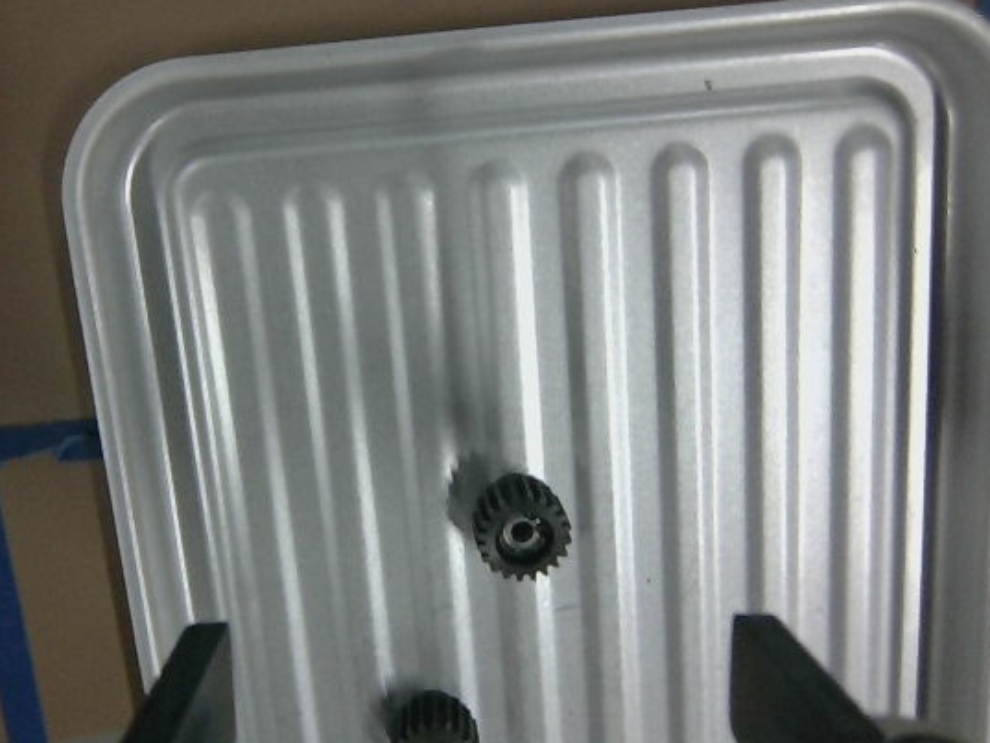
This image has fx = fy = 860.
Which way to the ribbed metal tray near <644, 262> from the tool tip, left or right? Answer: Right.
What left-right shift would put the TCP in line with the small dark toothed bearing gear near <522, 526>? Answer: Right: 1.3 centimetres.
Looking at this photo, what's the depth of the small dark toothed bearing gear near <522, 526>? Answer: 19.8 centimetres.
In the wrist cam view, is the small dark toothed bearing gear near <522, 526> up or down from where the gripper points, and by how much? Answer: Up: 0.9 centimetres.
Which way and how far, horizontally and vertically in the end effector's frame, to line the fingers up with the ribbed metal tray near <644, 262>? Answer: Right: 4.0 centimetres and up: 6.9 centimetres.
